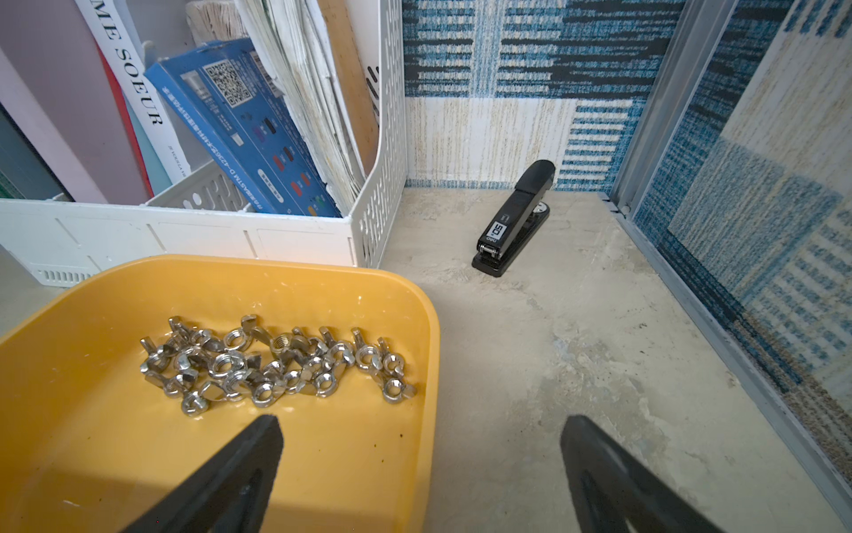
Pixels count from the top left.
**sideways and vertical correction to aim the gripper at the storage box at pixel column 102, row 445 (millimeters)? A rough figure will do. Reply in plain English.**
203 mm to the left and 93 mm down in the gripper frame.

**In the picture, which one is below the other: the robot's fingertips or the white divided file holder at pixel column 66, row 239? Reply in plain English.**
The robot's fingertips appear below the white divided file holder at pixel column 66, row 239 in the picture.

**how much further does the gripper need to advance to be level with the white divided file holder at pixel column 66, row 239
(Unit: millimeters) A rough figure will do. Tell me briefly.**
Roughly 166 mm ahead of the tips.

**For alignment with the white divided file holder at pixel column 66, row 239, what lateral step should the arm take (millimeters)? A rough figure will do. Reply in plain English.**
297 mm to the left to line up with the white divided file holder at pixel column 66, row 239.

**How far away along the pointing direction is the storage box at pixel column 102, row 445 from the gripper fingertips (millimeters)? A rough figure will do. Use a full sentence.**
The storage box at pixel column 102, row 445 is 57 mm ahead.

